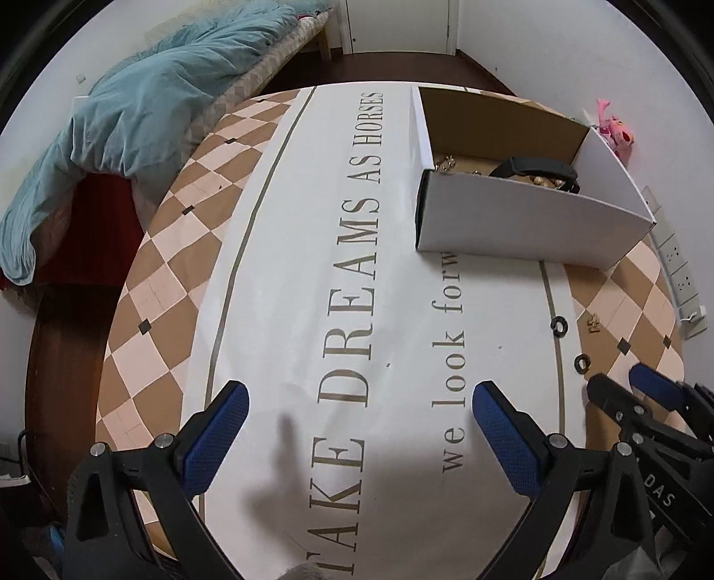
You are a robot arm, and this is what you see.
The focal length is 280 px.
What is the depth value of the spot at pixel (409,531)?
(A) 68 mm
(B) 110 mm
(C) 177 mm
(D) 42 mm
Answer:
(B)
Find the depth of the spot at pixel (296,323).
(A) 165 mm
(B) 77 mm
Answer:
(A)
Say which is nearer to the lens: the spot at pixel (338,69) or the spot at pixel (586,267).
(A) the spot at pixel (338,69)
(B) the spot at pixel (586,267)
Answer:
(B)
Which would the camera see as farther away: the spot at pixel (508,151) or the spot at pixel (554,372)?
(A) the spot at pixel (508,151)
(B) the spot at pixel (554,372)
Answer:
(A)
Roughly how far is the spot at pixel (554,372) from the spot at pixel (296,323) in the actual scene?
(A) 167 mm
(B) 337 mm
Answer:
(A)
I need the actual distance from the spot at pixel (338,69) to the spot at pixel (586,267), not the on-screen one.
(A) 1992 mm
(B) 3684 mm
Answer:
(A)
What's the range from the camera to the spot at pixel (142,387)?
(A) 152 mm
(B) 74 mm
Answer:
(A)
